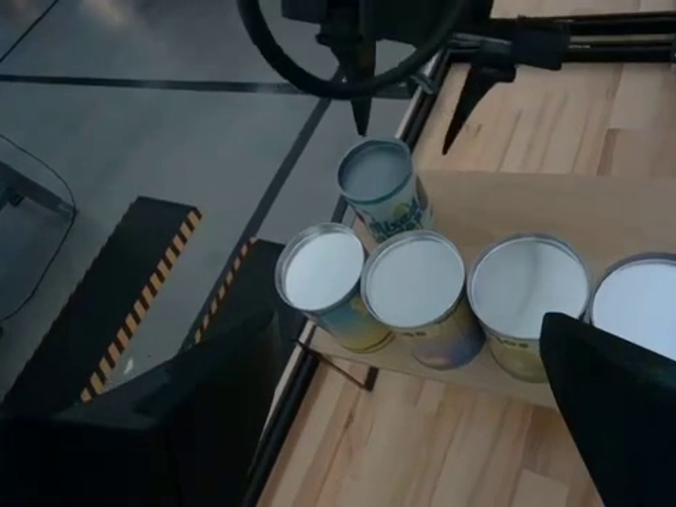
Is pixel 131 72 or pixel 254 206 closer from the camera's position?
pixel 254 206

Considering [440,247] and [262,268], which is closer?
[440,247]

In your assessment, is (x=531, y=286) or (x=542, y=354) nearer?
(x=542, y=354)

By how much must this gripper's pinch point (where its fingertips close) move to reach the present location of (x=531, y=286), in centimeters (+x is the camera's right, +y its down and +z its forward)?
(9.0, -0.1, 14.1)

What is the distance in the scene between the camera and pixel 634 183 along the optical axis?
13.80 inches

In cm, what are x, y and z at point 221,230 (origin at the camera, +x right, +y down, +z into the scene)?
(-49.4, -10.0, 201.5)

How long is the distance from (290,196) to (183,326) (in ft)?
2.18

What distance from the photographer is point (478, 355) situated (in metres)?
0.34

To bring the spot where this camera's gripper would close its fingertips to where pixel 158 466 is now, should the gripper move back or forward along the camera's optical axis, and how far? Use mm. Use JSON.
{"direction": "back", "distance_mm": 50}

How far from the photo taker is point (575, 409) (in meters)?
0.09

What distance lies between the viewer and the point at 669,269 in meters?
0.23

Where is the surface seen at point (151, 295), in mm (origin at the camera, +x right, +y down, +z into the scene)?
(-735, 165, 1876)

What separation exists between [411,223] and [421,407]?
218mm

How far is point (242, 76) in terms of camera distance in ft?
8.63

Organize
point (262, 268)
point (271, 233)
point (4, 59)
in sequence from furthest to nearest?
point (4, 59)
point (271, 233)
point (262, 268)

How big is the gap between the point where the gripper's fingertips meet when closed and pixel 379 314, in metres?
0.18

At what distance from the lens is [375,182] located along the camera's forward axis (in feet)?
1.17

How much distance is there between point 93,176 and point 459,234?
2757 millimetres

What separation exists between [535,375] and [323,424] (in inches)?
11.73

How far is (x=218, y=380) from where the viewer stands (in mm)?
74

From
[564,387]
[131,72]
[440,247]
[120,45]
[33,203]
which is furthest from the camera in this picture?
[120,45]

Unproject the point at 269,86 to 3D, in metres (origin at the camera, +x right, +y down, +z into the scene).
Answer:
(-0.356, -0.884, 2.460)

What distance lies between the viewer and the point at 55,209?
2522 millimetres

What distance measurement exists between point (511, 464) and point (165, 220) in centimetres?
190.3

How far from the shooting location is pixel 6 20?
474.0 centimetres

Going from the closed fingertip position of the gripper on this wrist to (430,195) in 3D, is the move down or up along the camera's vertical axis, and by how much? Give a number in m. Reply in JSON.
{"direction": "up", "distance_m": 0.076}

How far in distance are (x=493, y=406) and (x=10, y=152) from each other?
12.380 feet
